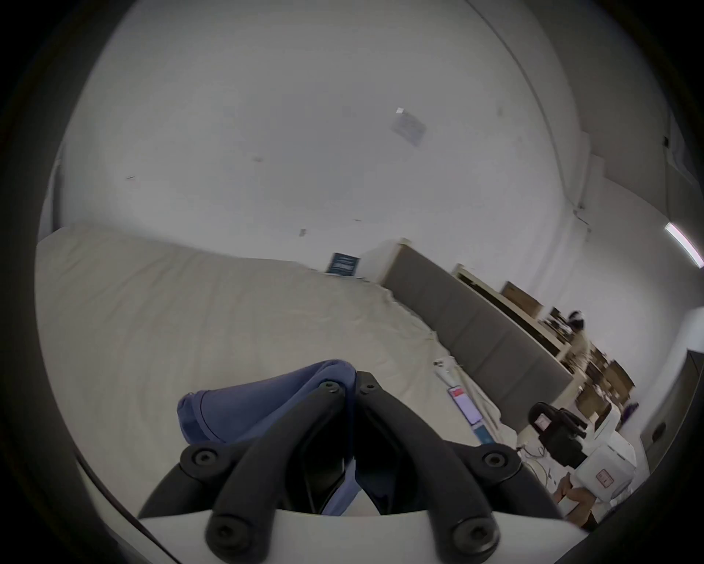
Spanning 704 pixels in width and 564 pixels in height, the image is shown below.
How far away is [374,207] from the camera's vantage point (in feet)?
3.775

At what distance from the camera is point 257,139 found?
72.4cm

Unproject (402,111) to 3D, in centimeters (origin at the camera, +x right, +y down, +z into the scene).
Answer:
(28.0, -95.4, 88.4)

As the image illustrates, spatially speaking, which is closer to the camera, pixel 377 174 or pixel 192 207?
pixel 192 207

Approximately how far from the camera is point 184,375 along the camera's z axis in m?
0.324

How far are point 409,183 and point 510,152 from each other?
1329 mm

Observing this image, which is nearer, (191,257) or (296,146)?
(191,257)

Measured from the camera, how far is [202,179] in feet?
2.306

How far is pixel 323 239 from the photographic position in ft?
3.695

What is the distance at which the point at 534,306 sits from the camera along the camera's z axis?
221.9 centimetres

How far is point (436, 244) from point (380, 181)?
715 mm

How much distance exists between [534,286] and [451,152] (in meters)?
4.116

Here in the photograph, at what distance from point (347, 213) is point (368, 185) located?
0.196 metres

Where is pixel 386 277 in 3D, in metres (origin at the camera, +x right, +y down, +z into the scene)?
(0.212, -0.032, 1.300)

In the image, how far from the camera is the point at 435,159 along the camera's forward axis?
1.124 meters

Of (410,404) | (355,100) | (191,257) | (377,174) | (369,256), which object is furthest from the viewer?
(369,256)

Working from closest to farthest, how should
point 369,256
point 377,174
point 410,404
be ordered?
point 410,404
point 377,174
point 369,256

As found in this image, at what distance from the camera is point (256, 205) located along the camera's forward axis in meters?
0.881

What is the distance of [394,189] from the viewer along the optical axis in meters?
1.134

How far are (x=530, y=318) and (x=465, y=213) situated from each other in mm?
975

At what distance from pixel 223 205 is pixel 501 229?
2.437 metres

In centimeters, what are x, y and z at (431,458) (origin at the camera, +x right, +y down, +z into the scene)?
(2.4, 5.3, 4.5)

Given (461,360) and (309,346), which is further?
(461,360)
